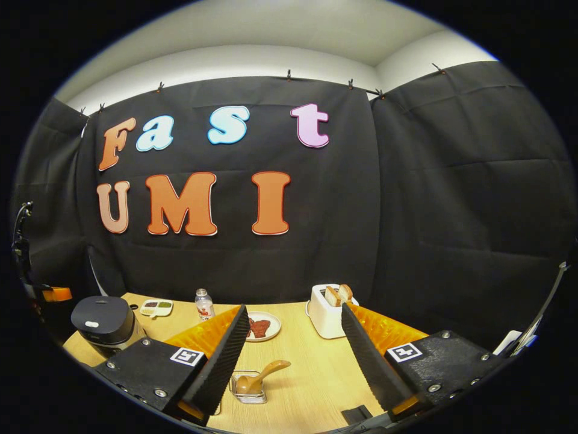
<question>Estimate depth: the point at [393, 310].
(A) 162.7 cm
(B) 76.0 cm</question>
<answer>B</answer>
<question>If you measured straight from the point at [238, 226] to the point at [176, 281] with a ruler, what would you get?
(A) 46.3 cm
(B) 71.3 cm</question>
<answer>A</answer>
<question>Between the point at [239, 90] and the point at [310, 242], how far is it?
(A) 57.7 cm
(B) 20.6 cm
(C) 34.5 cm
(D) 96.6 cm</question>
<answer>D</answer>
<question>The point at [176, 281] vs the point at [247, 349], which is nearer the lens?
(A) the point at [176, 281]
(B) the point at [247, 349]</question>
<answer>B</answer>
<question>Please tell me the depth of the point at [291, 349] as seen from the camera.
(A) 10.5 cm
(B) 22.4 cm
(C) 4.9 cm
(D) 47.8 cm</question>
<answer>D</answer>
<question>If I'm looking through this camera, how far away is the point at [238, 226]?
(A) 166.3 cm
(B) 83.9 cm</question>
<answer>B</answer>
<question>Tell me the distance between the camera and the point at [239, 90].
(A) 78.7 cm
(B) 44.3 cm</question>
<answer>A</answer>
